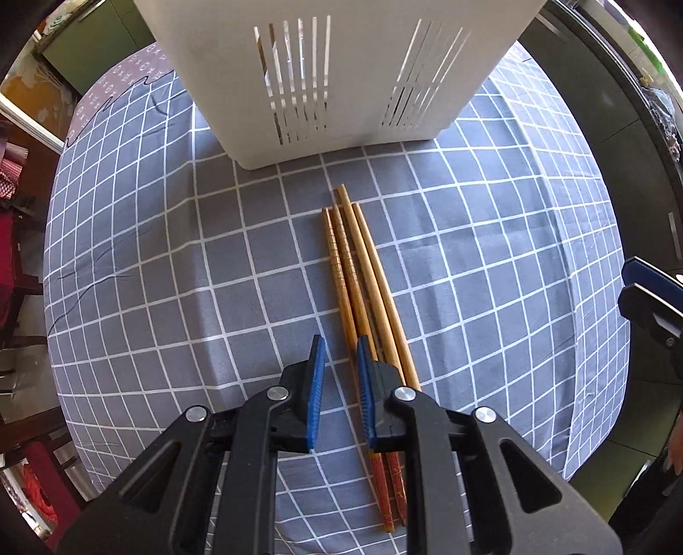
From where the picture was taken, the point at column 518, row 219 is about 149 mm away.
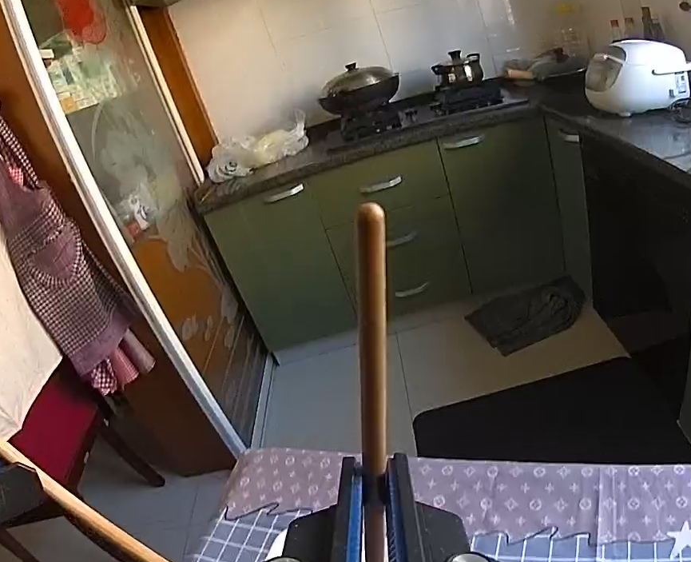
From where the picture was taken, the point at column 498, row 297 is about 1970 mm away.
